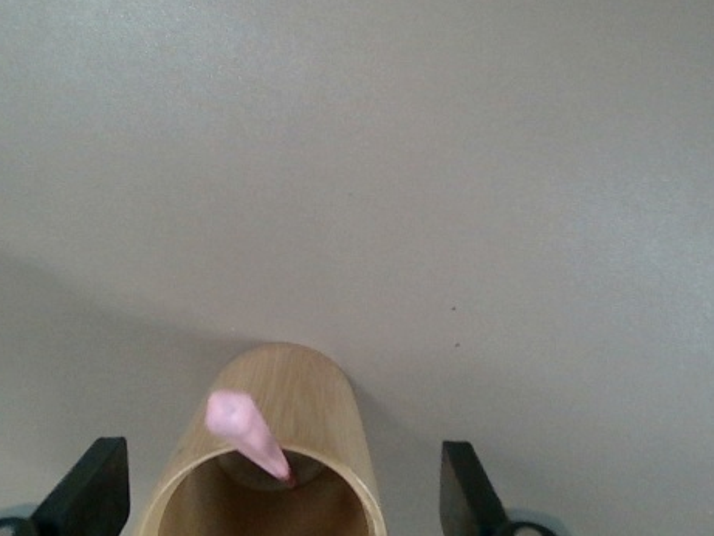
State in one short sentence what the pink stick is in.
The pink stick is in the wooden cup.

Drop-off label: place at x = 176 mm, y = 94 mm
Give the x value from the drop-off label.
176 mm

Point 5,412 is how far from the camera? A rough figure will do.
Roughly 306 mm.

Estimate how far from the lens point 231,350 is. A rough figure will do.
310 mm, roughly.

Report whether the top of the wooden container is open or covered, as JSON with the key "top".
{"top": "open"}

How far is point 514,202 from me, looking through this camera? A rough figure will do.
Somewhere near 310 mm.

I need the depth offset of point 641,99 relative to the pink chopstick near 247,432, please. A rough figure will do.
About 202 mm further away.

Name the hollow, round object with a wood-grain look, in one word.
Cup

